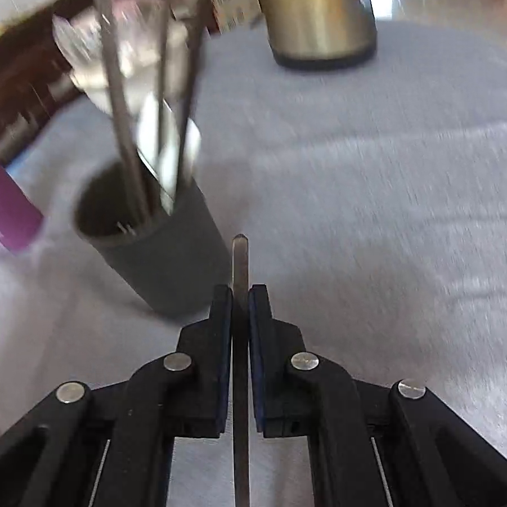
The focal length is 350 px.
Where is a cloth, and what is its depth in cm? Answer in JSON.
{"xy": [441, 231], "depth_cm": 22.1}
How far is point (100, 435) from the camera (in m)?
0.060
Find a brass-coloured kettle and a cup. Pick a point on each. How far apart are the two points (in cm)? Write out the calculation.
Brass-coloured kettle: at (315, 2), depth ≈ 34.7 cm
Cup: at (172, 259), depth ≈ 17.6 cm
Offset in the image plane ≈ 29.1 cm
Depth offset = 34.7 - 17.6 = 17.1 cm
Total distance = √(offset in the image plane² + depth offset²) = √(29.1² + 17.1²) = 33.8 cm
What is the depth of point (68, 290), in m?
0.274
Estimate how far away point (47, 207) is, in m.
0.368
